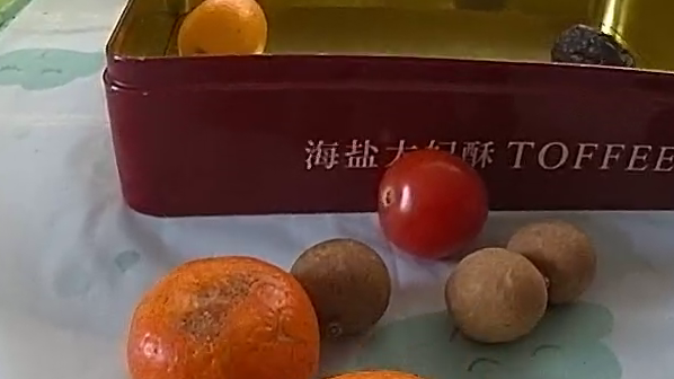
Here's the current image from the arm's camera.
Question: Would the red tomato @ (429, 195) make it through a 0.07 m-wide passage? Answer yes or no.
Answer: Yes.

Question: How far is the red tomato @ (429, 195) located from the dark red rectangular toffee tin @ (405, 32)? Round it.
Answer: Roughly 17 cm.

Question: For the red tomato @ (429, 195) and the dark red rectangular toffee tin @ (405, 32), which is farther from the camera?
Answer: The more distant is the dark red rectangular toffee tin.

